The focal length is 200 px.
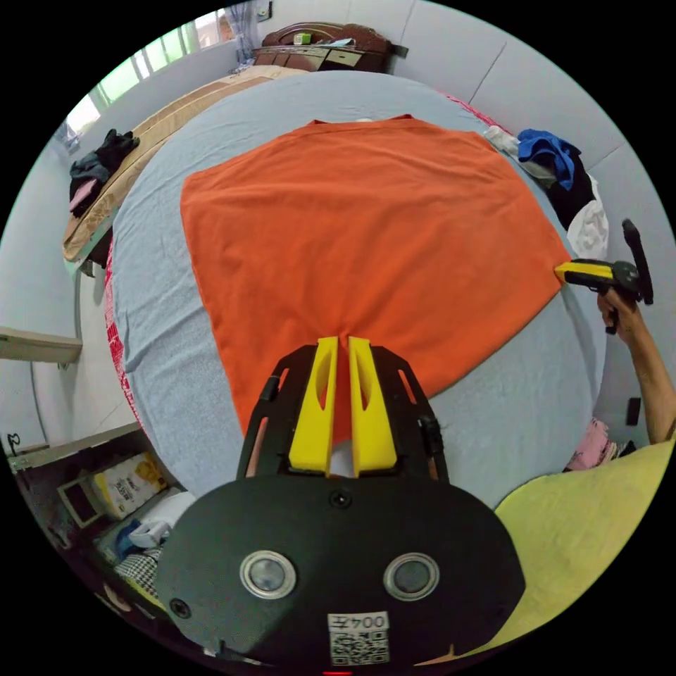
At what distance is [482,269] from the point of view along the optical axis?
0.834 feet

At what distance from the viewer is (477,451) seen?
0.793 feet

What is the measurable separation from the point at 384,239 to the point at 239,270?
19.0 centimetres

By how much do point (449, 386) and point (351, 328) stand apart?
0.518ft

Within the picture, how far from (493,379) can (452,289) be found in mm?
153

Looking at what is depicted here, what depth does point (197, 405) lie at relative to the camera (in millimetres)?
212

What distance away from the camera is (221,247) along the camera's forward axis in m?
0.210

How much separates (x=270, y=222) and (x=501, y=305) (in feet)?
1.192

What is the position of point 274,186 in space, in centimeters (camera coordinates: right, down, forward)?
(-10.4, -24.0, 23.6)

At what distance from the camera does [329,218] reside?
9.27 inches

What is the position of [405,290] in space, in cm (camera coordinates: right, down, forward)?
(8.0, -6.8, 23.8)

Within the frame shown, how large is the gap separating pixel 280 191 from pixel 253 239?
9.6 cm

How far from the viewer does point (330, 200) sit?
23.8 cm

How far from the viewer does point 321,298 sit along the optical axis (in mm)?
223

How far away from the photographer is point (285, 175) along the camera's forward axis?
0.243 metres

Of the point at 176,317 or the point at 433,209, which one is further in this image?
the point at 433,209

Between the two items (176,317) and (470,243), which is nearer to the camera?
(176,317)

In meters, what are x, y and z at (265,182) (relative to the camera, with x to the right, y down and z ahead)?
(-0.121, -0.257, 0.239)

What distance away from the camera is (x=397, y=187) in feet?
0.808

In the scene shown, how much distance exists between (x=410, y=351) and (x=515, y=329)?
0.683 ft

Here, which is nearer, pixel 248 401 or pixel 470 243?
pixel 248 401
